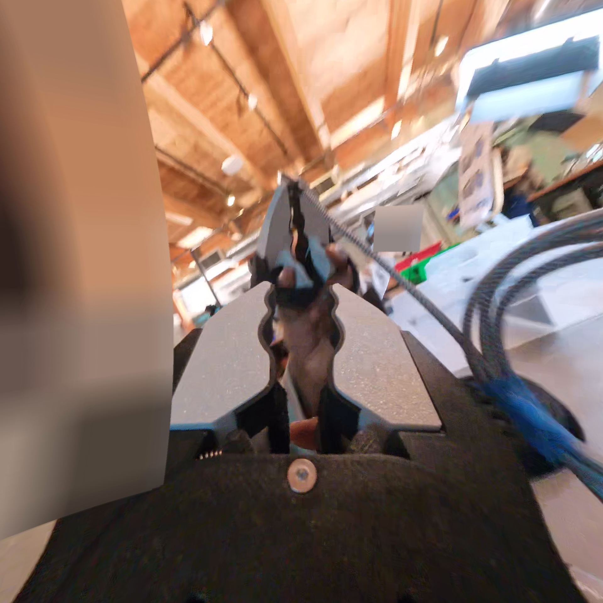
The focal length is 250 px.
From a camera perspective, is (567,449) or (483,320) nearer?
(567,449)

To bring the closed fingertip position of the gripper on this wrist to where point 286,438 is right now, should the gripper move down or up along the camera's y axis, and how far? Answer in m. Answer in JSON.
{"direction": "down", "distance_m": 0.106}

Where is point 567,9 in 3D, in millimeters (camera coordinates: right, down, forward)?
(3285, -3598, 3118)

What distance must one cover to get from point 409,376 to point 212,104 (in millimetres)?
3728

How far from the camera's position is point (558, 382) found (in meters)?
0.231

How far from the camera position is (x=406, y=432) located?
2.44 inches

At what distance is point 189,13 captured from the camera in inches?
79.98

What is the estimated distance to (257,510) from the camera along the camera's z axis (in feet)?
0.148

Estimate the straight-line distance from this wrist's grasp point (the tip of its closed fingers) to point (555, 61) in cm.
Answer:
82.4

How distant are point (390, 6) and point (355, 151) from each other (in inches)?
82.76

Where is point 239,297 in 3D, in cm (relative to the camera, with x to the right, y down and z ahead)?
(-2.8, -0.2, 11.2)

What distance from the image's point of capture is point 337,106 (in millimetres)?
3853

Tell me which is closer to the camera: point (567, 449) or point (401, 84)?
point (567, 449)

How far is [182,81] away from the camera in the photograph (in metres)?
2.487

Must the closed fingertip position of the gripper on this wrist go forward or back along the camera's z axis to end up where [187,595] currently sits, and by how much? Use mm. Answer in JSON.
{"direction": "back", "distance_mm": 108}

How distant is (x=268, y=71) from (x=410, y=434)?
3.797 metres

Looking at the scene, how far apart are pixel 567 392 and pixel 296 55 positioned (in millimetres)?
3239

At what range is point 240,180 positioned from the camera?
4.357 m

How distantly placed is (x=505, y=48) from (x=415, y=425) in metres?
0.892

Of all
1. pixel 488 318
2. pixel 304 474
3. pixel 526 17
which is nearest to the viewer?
pixel 304 474

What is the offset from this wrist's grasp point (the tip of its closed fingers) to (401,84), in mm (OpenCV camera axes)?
(1382, -2984, 3351)

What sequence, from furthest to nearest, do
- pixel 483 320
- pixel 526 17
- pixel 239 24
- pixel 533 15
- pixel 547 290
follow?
pixel 526 17 → pixel 533 15 → pixel 239 24 → pixel 547 290 → pixel 483 320

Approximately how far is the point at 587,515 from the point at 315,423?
0.153 meters

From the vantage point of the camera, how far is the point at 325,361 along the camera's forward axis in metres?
0.214

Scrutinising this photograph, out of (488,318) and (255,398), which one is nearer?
(255,398)

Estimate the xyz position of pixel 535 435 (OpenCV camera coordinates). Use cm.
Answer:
(7.9, 4.5, 8.5)

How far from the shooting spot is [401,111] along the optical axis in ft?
13.918
